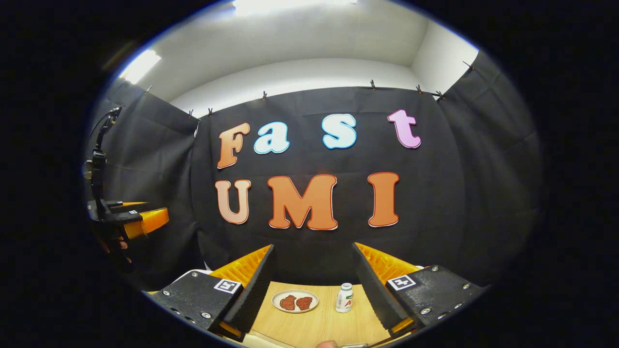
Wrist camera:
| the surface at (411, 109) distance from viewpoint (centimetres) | 76 |
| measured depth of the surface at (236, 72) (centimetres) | 150 |
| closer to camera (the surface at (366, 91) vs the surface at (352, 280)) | surface at (352, 280) |
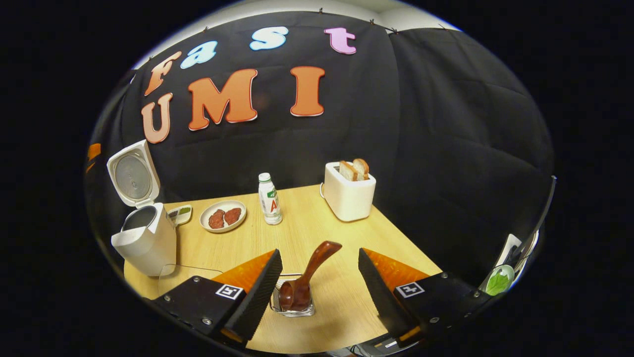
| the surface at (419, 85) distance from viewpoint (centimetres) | 58 |
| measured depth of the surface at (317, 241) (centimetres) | 44 |
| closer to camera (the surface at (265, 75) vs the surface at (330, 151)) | surface at (265, 75) |
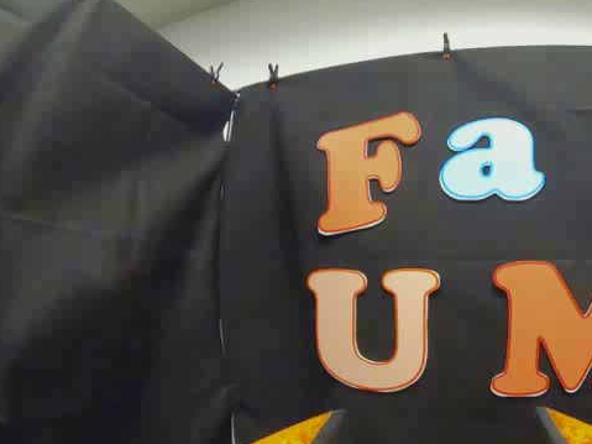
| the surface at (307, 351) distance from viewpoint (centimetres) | 96 |
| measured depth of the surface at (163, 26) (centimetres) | 261 |
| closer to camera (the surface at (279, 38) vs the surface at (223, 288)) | surface at (223, 288) |
